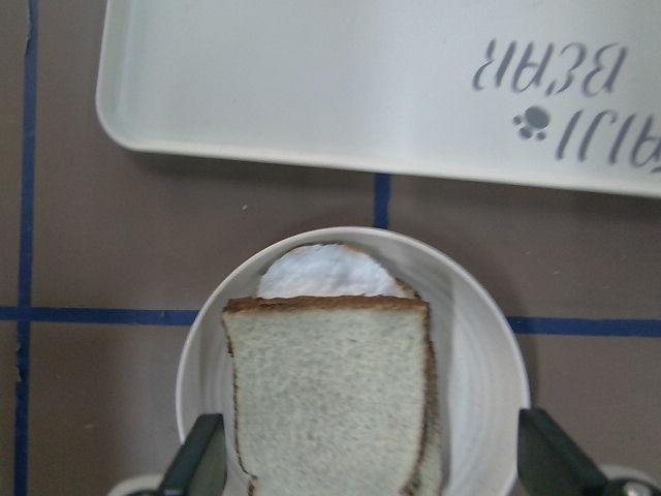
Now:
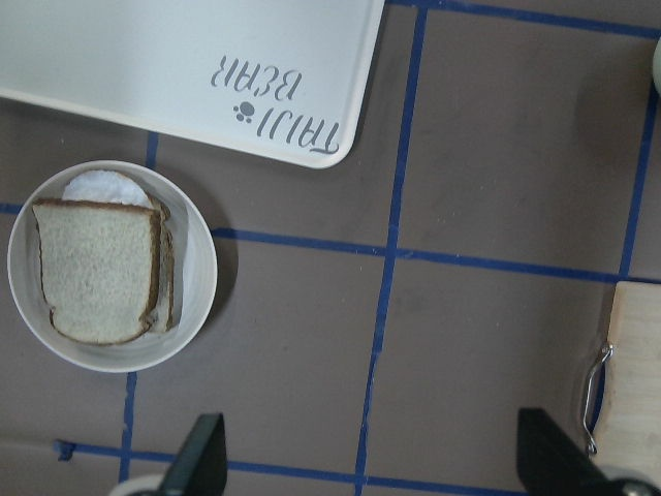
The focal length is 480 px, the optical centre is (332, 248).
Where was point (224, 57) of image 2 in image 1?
[493, 42]
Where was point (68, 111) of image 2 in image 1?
[254, 158]
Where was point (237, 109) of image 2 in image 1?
[519, 120]
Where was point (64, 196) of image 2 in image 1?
[261, 293]
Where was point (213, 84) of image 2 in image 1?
[477, 86]
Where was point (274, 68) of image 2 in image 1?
[578, 46]
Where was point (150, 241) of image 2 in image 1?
[422, 357]
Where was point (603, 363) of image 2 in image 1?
out of view
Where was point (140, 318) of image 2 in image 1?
[402, 489]
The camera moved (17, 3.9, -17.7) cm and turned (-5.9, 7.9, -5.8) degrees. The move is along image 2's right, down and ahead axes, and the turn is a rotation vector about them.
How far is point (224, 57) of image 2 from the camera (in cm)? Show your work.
Same point in image 1: (493, 42)
Lens distortion: small
With the camera's turn undone = (493, 42) rotated by (5.9, -7.9, 5.8) degrees = (451, 5)
Disparity in x = 451 − 224 = 227 px
Pixels from centre = 451 − 332 = 119 px
Depth = (focal length × move right − pixels from centre × move ahead) / disparity = (480 × 17 − 119 × (-17.7)) / 227 = (8160 − (-2106.3)) / 227 = 10266.3 / 227 = 45.2 cm
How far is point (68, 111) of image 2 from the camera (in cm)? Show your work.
Same point in image 1: (254, 158)
Lens distortion: small
With the camera's turn undone = (254, 158) rotated by (5.9, -7.9, 5.8) degrees = (194, 90)
Disparity in x = 194 − 68 = 126 px
Pixels from centre = 194 − 332 = -138 px
Depth = (focal length × move right − pixels from centre × move ahead) / disparity = (480 × 17 − (-138) × (-17.7)) / 126 = (8160 − 2442.6) / 126 = 5717.4 / 126 = 45.4 cm
